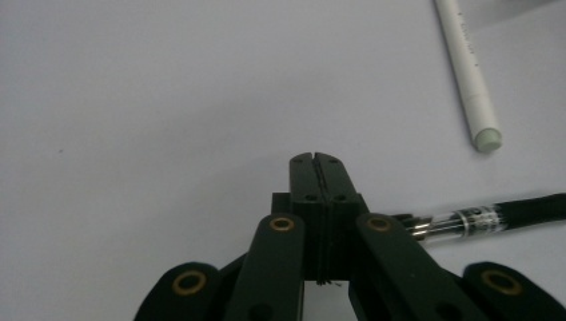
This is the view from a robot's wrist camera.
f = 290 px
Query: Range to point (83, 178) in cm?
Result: The camera is 13.7 cm from point (83, 178).
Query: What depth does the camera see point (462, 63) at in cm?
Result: About 16.8 cm from the camera.
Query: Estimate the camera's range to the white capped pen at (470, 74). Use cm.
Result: Depth: 16.2 cm.
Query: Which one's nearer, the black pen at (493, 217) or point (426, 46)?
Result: The black pen at (493, 217) is in front.
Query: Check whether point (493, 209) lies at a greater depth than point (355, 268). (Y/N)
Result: Y
